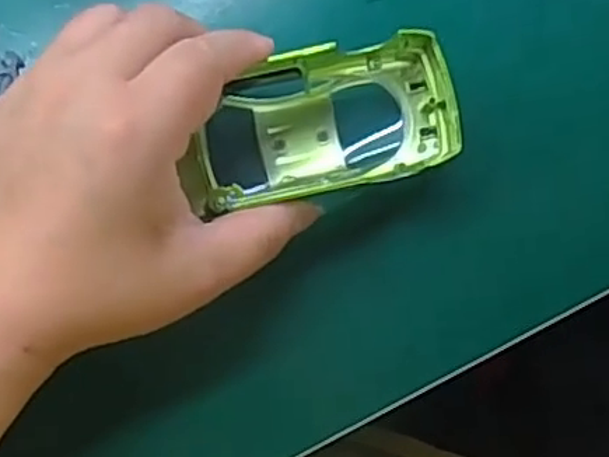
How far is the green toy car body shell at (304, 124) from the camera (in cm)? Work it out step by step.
Edges: (180, 165), (460, 108)
Actual size: about 11.2 cm
Apparent size = sqrt((460 - 180)^2 + (165 - 108)^2) = 286 px
Focal length: about 800 px
Distance = focal length * actual size / apparent size = 800 * 11.2 / 286 = 31.3 cm
